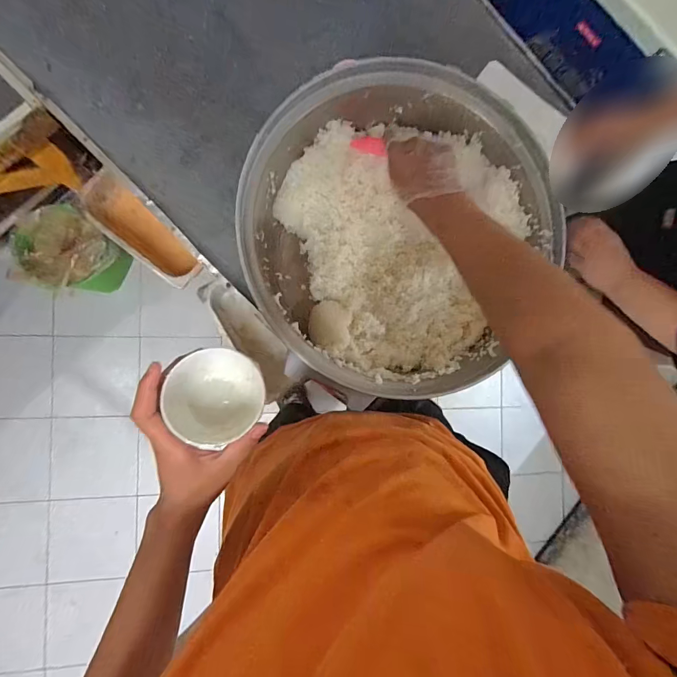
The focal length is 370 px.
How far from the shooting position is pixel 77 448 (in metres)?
1.37

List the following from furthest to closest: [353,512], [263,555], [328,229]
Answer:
[328,229]
[353,512]
[263,555]

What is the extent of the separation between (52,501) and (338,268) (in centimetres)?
145.5

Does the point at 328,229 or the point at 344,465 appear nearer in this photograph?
the point at 344,465

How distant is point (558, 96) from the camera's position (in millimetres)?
788

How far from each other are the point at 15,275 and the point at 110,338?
1.176ft

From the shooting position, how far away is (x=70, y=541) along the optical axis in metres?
1.36

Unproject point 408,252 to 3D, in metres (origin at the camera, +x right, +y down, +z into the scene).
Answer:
(0.122, -0.150, 0.636)

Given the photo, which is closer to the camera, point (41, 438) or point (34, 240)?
point (34, 240)

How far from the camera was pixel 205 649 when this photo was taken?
23.7cm

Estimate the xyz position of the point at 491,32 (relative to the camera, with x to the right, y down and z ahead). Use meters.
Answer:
(0.315, -0.630, 0.752)

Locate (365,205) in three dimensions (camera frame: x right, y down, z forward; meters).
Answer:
(0.047, -0.231, 0.637)

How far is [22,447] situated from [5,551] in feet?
1.24

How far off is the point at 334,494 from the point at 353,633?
0.483ft

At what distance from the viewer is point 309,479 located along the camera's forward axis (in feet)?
1.25

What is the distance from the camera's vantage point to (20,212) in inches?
42.45

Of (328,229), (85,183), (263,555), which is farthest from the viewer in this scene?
(85,183)

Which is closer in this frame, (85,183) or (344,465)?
(344,465)

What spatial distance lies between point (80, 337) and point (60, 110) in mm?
949

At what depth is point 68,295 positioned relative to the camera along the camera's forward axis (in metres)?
1.32

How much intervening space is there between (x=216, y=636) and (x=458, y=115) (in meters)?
0.70

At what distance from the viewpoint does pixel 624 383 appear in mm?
255

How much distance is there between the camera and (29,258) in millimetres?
1118
